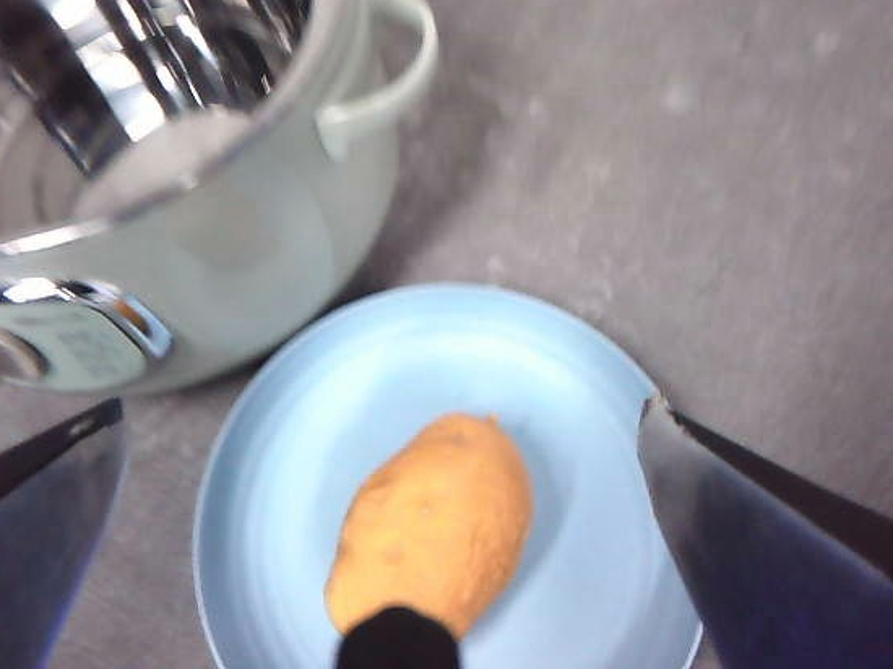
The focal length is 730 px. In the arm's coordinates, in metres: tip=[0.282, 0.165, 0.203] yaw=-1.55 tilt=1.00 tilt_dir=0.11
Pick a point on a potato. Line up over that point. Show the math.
Potato: pixel (437, 525)
Where the gripper would land: (432, 592)
Offset right in the image ≈ 0.003 m
Offset up in the image ≈ 0.020 m
Image right, in the arm's axes = (cos(yaw), sin(yaw)) = (cos(-1.55), sin(-1.55)) = (0.021, -1.000)
Image up, in the arm's axes = (-sin(yaw), cos(yaw)) = (1.000, 0.021)
Move = offset right × image right + offset up × image up = 0.003 × (0.021, -1.000) + 0.020 × (1.000, 0.021) = (0.020, -0.003) m
Target = tip + move = (0.282, 0.165) + (0.020, -0.003) = (0.302, 0.162) m
Length of the move = √(0.020² + (-0.003)²) = 0.02022 m
Lined up before moving (within 0.02 m)? 0.02022 ≥ 0.02, so no
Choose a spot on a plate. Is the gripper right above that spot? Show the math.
Plate: pixel (327, 427)
Where the gripper would land: (432, 592)
Offset right in the image ≈ -0.048 m
Offset up in the image ≈ 0.081 m
Image right, in the arm's axes = (cos(yaw), sin(yaw)) = (cos(-1.55), sin(-1.55)) = (0.021, -1.000)
Image up, in the arm's axes = (-sin(yaw), cos(yaw)) = (1.000, 0.021)
Move = offset right × image right + offset up × image up = -0.048 × (0.021, -1.000) + 0.081 × (1.000, 0.021) = (0.080, 0.050) m
Target = tip + move = (0.282, 0.165) + (0.080, 0.050) = (0.362, 0.215) m
Length of the move = √(0.080² + 0.050²) = 0.094 m
Lined up (within 0.02 m)? 0.094 ≥ 0.02, so no
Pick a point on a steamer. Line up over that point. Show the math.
Steamer: pixel (99, 85)
Where the gripper would land: (432, 592)
Offset right in the image ≈ -0.171 m
Offset up in the image ≈ 0.256 m
Image right, in the arm's axes = (cos(yaw), sin(yaw)) = (cos(-1.55), sin(-1.55)) = (0.021, -1.000)
Image up, in the arm's axes = (-sin(yaw), cos(yaw)) = (1.000, 0.021)
Move = offset right × image right + offset up × image up = -0.171 × (0.021, -1.000) + 0.256 × (1.000, 0.021) = (0.252, 0.176) m
Target = tip + move = (0.282, 0.165) + (0.252, 0.176) = (0.534, 0.341) m
Length of the move = √(0.252² + 0.176²) = 0.307 m
Lined up before moving (within 0.02 m)? 0.307 ≥ 0.02, so no
